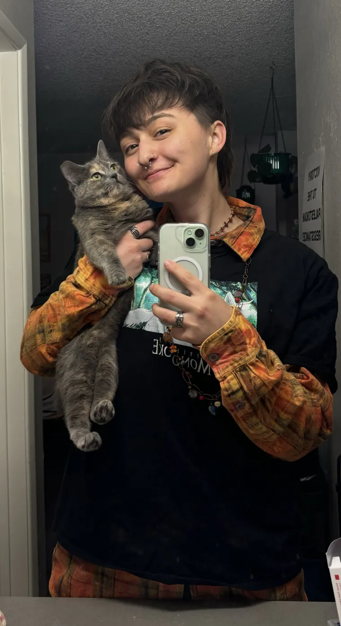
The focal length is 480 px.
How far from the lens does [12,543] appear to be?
86cm

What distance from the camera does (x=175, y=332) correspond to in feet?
1.76

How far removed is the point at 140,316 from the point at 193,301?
0.55 ft

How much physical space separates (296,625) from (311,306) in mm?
429

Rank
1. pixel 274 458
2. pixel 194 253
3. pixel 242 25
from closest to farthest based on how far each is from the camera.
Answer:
1. pixel 194 253
2. pixel 274 458
3. pixel 242 25

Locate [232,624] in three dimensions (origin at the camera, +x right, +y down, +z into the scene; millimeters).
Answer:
(85, 427, 652)

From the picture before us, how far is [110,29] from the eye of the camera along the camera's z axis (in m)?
0.78

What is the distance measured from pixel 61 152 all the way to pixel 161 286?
1.29ft

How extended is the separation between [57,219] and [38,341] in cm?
24

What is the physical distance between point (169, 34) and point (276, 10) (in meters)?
0.18

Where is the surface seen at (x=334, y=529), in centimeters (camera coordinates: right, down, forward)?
(28, 36, 80)

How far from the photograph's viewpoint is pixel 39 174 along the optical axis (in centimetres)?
81

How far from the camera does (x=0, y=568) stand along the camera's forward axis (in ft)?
2.84

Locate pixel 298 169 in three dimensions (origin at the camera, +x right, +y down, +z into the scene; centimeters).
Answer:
(21, -24, 79)

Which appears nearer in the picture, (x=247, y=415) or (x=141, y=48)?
(x=247, y=415)

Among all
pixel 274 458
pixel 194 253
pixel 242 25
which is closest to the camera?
pixel 194 253

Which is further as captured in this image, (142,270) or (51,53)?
(51,53)

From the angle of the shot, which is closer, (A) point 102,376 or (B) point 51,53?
(A) point 102,376

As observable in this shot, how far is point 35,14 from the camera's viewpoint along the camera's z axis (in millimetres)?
790

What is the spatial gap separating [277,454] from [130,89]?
0.53 m

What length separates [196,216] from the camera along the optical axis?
26.4 inches

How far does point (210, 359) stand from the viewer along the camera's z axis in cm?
53

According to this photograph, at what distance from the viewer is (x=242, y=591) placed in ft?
2.18
